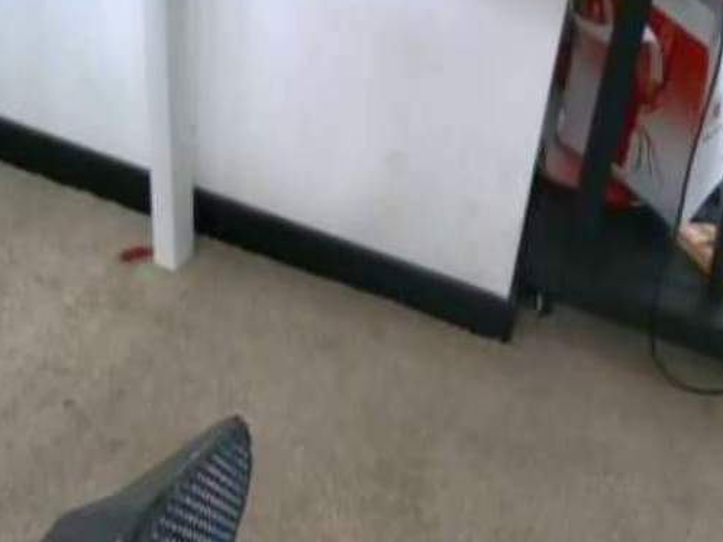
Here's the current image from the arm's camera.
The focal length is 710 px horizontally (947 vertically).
The depth of the black cart seen at (x=668, y=300) is 92.4 cm.
Seen from the camera, of the spot at pixel (x=581, y=203) and the spot at pixel (x=222, y=484) the further one is the spot at pixel (x=581, y=203).
In the comparison between the spot at pixel (x=704, y=176) and the spot at pixel (x=497, y=51), the closer to the camera is the spot at pixel (x=497, y=51).
Taking depth into account, the black cart seen at (x=668, y=300) and the spot at pixel (x=704, y=176) are 15.0 cm apart.
Along the camera's viewing axis, the spot at pixel (x=131, y=325) is 84.2 cm out.
The straight-line distance between the spot at pixel (x=309, y=174) and the spot at pixel (x=497, y=51) is 27.0 cm.
Relative to the camera, the spot at pixel (x=557, y=329) sits at a depth of 96.4 cm.
The image puts the spot at pixel (x=309, y=174) at a depth of 93.2 cm.
